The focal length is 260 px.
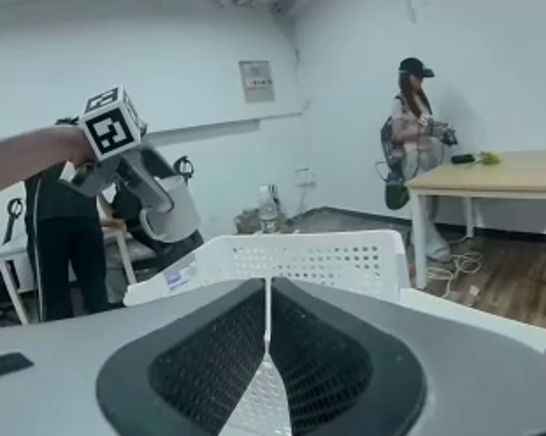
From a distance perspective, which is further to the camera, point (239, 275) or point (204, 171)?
point (204, 171)

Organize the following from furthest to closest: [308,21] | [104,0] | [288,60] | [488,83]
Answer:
[288,60], [308,21], [104,0], [488,83]

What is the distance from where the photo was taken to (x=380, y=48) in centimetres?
223.9

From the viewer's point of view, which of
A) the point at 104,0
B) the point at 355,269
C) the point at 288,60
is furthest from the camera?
the point at 288,60

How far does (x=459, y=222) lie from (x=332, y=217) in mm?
1562

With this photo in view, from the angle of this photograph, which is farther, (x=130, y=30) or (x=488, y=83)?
(x=130, y=30)

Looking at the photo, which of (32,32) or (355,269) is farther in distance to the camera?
(32,32)

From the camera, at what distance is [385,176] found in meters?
2.78

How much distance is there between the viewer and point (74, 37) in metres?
1.92

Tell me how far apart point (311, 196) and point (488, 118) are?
2.48 meters

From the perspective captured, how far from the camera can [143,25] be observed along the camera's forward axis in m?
2.23

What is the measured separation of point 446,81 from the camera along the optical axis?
6.126 feet

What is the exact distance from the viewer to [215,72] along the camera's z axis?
9.071 ft

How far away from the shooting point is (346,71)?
2.69m

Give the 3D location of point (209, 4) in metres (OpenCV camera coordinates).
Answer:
(-0.788, -2.568, 2.528)

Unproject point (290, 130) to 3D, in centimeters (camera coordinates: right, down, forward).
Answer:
(24.4, -116.5, 346.2)

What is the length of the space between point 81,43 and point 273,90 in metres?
2.35

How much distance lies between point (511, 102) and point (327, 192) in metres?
2.41

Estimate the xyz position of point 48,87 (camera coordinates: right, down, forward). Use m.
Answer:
(-2.247, -1.166, 1.929)

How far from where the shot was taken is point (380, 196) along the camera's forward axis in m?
2.92

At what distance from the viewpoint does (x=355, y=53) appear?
249.1cm

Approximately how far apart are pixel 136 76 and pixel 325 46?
2272 mm

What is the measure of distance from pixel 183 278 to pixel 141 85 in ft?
8.98
